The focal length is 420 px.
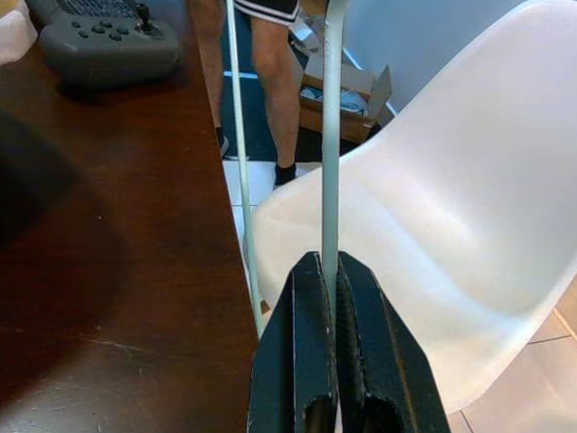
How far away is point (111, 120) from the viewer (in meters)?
0.283

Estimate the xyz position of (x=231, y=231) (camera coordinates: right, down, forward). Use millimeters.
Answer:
(-32, 8, 242)

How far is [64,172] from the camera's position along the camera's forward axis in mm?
236

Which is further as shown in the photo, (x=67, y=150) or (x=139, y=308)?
(x=67, y=150)

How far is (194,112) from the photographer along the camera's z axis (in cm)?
31.6

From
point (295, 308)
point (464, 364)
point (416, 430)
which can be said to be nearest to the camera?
point (416, 430)

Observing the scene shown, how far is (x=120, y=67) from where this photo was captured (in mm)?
303

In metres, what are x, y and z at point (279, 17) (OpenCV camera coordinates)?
(-0.023, -0.504, 1.066)

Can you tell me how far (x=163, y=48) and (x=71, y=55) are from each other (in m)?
0.067

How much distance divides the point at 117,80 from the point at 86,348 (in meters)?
0.208

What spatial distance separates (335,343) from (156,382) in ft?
0.397

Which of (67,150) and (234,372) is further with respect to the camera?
(67,150)

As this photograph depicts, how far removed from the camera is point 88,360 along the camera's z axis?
0.555ft

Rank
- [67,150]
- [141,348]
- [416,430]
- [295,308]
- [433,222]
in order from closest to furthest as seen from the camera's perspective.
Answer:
[416,430] < [295,308] < [141,348] < [67,150] < [433,222]

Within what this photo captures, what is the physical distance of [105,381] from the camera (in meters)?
0.166

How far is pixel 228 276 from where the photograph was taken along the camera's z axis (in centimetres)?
21.9

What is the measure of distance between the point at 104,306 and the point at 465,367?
21.92 inches

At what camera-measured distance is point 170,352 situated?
0.181m

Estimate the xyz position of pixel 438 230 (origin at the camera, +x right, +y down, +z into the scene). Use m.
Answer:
(0.276, 0.025, 0.788)

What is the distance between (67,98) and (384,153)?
0.640 metres

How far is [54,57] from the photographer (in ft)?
0.924

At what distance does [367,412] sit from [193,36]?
423 mm

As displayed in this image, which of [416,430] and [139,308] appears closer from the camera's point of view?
[416,430]
